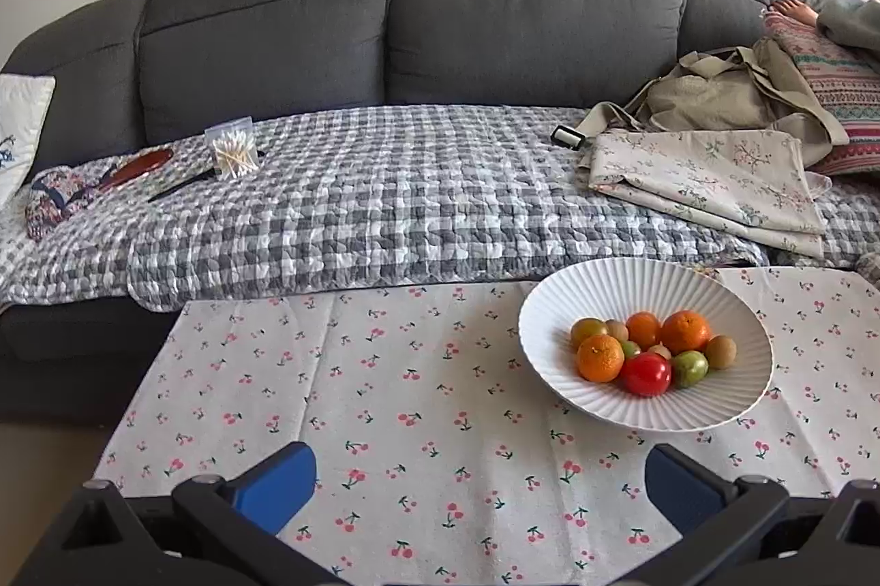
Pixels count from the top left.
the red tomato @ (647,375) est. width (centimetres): 4.0
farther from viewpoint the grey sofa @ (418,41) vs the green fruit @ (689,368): grey sofa
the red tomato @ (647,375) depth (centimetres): 36.3
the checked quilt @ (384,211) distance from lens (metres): 0.530
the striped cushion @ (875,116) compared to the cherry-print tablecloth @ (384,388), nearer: cherry-print tablecloth
